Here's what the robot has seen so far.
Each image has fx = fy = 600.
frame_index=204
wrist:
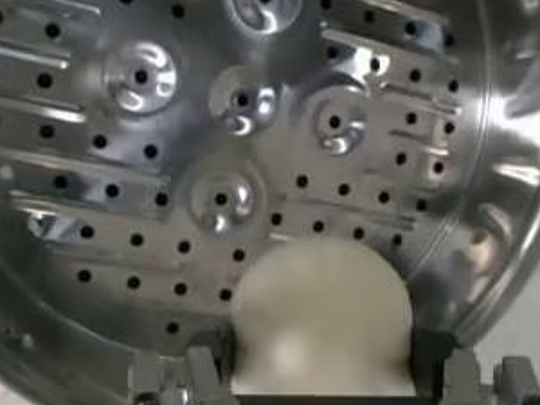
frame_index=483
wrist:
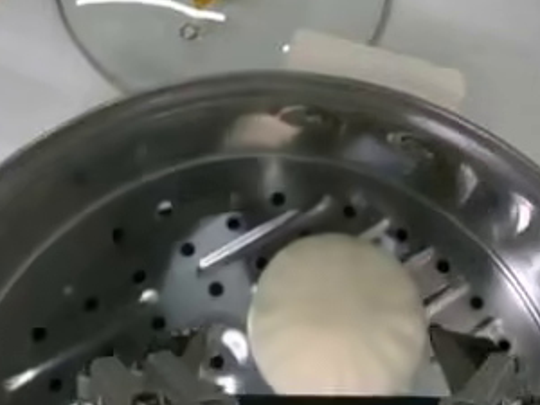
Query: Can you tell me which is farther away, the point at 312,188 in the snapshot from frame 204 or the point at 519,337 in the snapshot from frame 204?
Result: The point at 519,337 in the snapshot from frame 204
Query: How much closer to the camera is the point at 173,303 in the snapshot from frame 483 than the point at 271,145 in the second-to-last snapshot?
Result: 1.8 in
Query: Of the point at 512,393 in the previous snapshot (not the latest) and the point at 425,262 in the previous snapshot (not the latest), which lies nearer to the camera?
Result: The point at 512,393 in the previous snapshot (not the latest)
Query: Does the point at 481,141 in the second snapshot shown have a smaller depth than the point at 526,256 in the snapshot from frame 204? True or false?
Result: True
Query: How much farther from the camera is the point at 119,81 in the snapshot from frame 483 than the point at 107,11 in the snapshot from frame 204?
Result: 7.7 in
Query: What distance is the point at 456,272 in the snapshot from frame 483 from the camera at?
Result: Roughly 10.8 in
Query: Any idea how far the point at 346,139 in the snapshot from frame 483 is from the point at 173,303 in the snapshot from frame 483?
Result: Roughly 4.1 in
